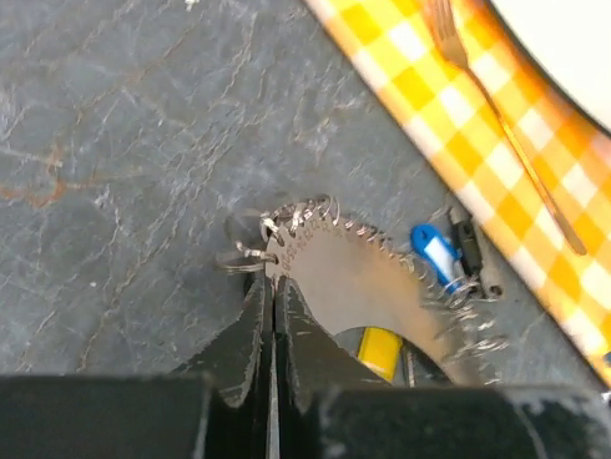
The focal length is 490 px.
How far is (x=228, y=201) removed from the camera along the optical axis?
246 millimetres

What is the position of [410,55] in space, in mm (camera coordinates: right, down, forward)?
(68, -112, 318)

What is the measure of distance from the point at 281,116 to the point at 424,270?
11.8 cm

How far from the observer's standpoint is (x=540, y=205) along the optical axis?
33.5cm

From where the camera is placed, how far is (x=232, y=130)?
0.258 meters

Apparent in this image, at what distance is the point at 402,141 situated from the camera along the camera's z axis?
1.003 ft

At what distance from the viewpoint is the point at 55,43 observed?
0.230 metres

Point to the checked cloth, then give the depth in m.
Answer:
[374,29], 0.310 m

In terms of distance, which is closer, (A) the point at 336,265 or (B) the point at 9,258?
(B) the point at 9,258

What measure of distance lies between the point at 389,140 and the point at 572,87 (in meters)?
0.164

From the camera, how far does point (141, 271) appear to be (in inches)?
8.60

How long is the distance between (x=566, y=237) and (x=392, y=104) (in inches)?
5.97

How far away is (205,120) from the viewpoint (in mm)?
253

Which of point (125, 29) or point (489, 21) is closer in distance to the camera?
point (125, 29)

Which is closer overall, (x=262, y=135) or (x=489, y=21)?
(x=262, y=135)

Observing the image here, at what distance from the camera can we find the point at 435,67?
1.076 ft

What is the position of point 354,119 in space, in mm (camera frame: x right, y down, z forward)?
(29, -66, 295)

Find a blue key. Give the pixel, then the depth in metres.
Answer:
(435, 256), 0.288 metres
